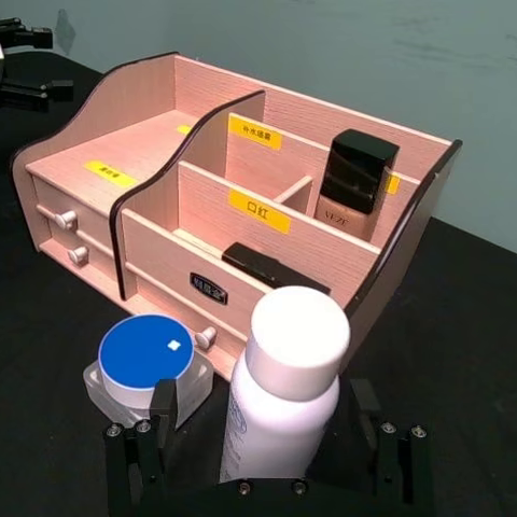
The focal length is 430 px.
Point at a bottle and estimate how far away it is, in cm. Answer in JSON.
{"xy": [289, 354], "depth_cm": 13.9}
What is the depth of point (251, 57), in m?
0.549
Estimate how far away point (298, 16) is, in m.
0.482
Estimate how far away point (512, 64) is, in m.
0.379
